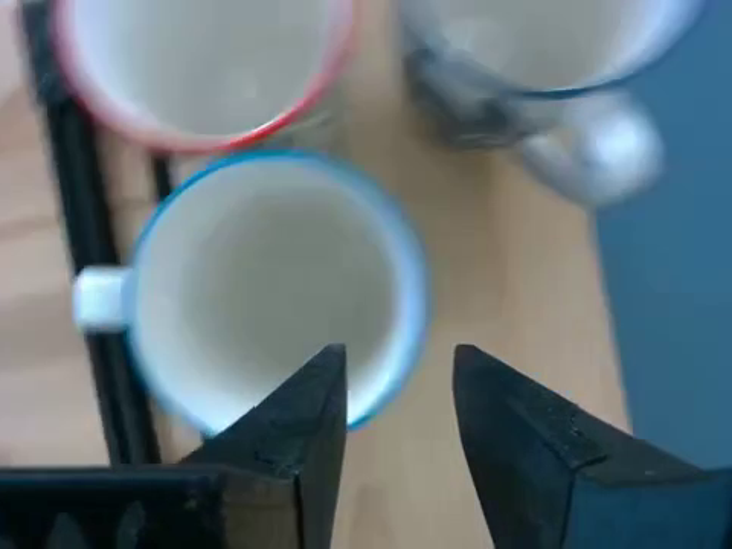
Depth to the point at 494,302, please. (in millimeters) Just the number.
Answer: 247
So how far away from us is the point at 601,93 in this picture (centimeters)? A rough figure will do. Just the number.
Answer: 15
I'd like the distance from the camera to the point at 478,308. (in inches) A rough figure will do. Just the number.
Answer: 10
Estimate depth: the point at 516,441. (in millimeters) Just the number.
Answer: 74
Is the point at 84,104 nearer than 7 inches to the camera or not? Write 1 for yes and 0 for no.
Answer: 0
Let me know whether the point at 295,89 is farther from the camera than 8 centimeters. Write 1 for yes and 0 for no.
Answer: 1
